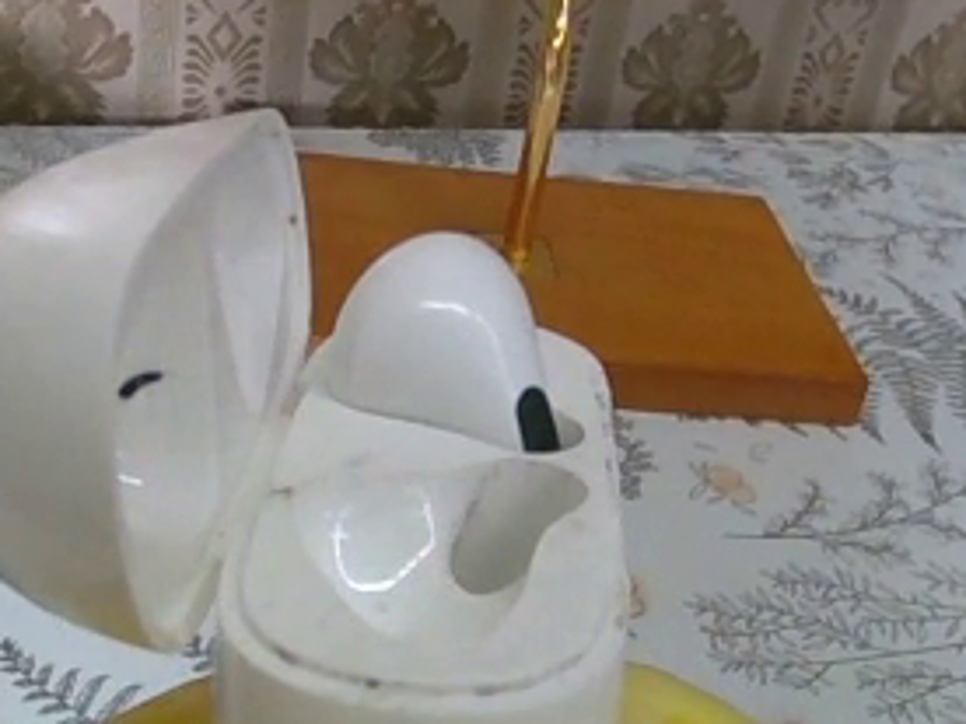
Which is the narrower of the two in the real world, the seated earbud or the lid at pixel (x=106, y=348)?
A: the lid
B: the seated earbud
B: the seated earbud
With the lid as the goal, is the required motion of the seated earbud to the left or to the right in the image?
A: right
B: left
B: left
